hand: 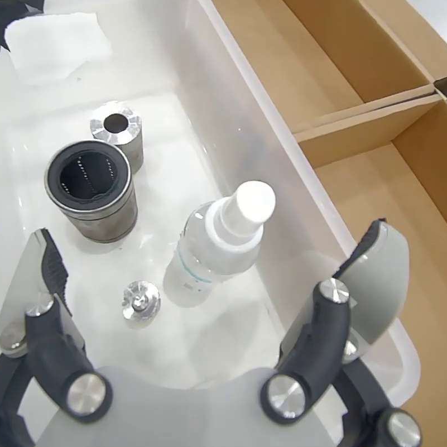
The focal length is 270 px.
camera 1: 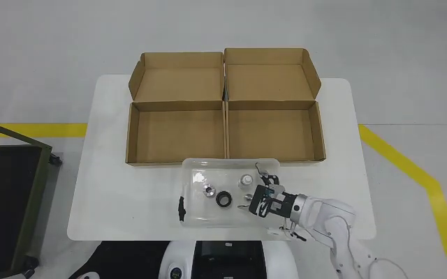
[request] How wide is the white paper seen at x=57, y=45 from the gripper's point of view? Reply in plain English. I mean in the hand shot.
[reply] Around 4.7 cm across.
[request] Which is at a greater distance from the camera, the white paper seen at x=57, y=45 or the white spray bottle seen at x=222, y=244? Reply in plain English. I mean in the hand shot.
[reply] the white paper
